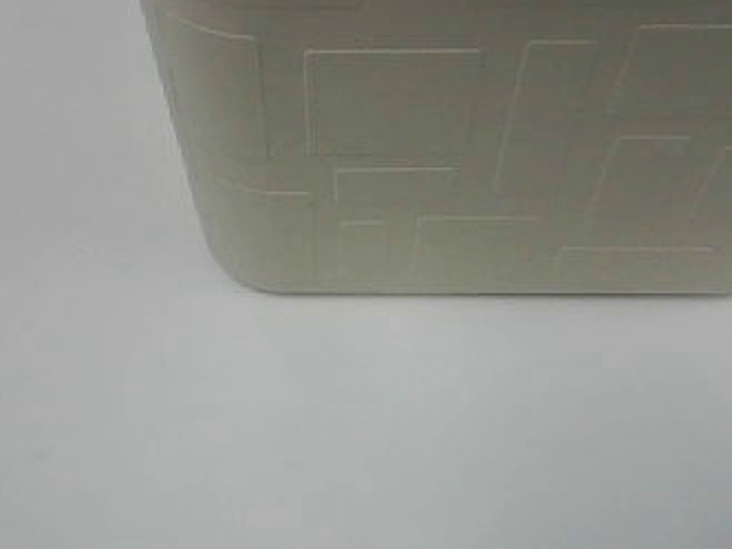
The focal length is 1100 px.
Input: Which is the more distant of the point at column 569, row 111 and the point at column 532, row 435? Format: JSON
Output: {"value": "point at column 532, row 435"}
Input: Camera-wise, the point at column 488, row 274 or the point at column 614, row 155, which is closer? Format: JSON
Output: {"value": "point at column 614, row 155"}
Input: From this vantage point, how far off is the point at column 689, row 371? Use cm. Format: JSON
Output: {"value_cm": 37.9}
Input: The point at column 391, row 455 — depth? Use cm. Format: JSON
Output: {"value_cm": 35.5}
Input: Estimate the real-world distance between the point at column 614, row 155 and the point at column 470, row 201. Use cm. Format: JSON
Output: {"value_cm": 4.4}
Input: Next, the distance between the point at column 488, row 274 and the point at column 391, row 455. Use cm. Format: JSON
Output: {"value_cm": 7.1}
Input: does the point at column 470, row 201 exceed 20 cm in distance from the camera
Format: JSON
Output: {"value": true}
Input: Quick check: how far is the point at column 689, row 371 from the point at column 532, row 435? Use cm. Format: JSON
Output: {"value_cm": 6.1}
